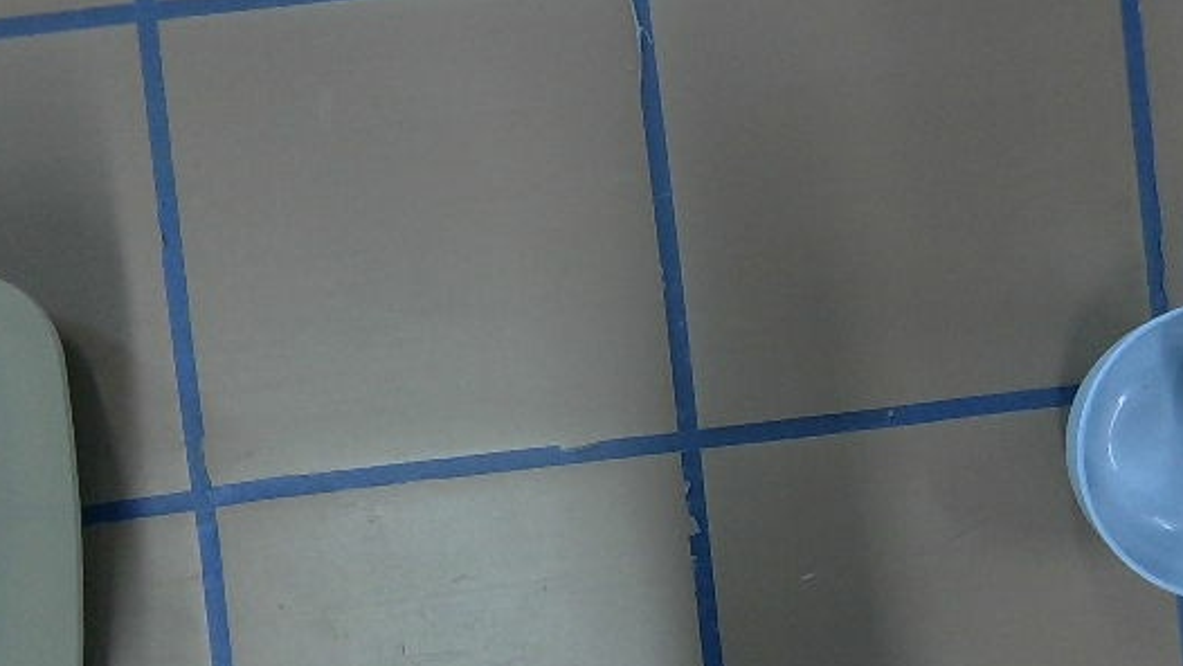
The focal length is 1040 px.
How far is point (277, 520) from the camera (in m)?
0.518
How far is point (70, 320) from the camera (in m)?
0.515
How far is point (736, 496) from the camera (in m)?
0.521
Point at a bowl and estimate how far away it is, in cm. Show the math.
Position in the image: (1141, 412)
Opposite edges: (1165, 588), (1179, 310)
Apparent span = √((1179 - 1165)² + (588 - 310)²) = 278 px
Physical span ≈ 12.7 cm
Depth = focal length · physical span / apparent span = 1040 · 12.7 / 278 = 47.5 cm
